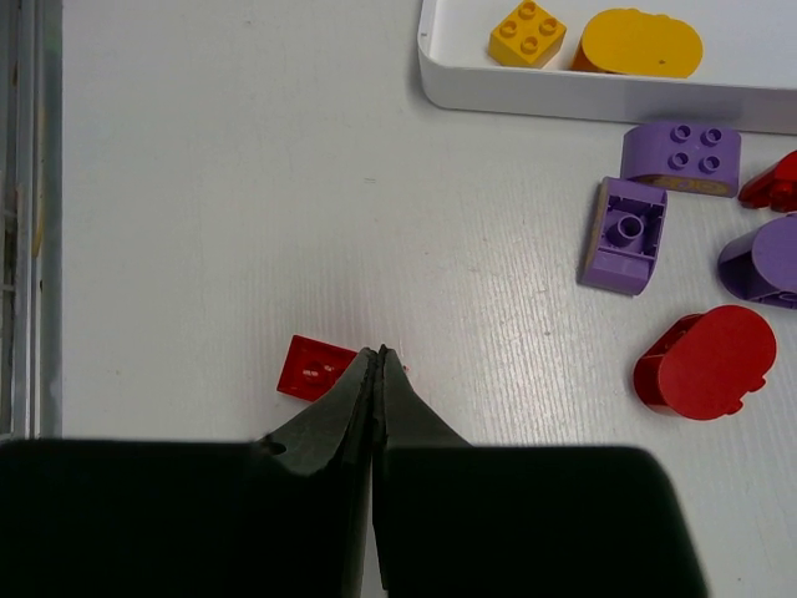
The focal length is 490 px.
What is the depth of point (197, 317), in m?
0.29
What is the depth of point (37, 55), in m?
0.34
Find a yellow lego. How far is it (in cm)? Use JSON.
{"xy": [529, 36], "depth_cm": 27.7}
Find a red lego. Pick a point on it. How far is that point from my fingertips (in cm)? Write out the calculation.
Where the fingertips would meet: at (378, 360), depth ≈ 14.9 cm
Red lego: at (314, 366), depth ≈ 26.3 cm
Ahead = object depth − fingertip depth = 26.3 − 14.9 = 11.4 cm
Right of the fingertips ≈ -3.9 cm
Down from the fingertips ≈ 1.6 cm
Total distance = √(ahead² + right² + down²) = √(11.4² + (-3.9)² + 1.6²) = 12.2 cm
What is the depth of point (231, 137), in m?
0.31
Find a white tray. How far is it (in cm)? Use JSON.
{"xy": [742, 87], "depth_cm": 24.5}
